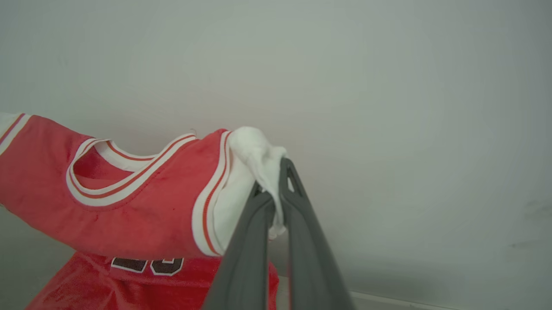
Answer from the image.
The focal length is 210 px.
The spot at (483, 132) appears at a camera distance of 10 inches.
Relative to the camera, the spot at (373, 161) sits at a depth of 12 inches.
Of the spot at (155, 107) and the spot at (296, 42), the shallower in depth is the spot at (296, 42).
